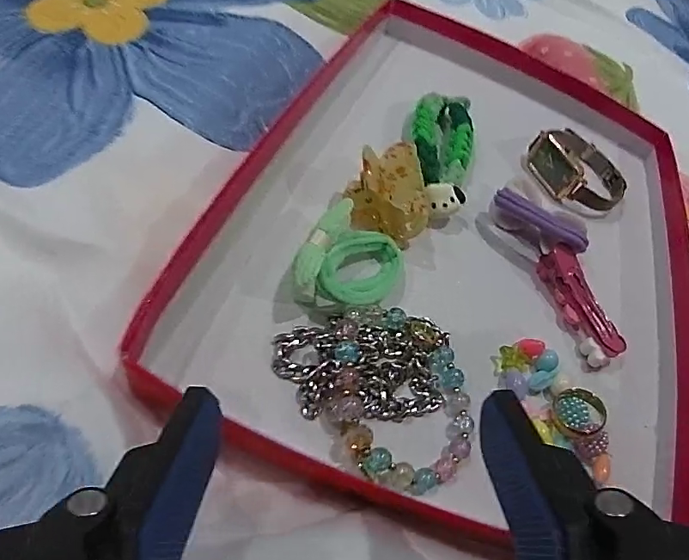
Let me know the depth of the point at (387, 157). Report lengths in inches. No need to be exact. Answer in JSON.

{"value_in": 9}

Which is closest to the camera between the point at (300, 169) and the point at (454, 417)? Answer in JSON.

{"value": "point at (454, 417)"}

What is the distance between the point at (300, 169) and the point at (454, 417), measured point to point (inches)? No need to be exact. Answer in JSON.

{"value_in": 5}

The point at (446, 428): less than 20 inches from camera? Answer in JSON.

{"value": true}

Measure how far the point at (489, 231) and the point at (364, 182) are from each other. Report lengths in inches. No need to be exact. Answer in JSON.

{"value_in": 3}

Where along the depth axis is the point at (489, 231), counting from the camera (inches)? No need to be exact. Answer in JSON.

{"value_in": 10}

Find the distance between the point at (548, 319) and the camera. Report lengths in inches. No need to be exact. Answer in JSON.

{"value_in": 9}

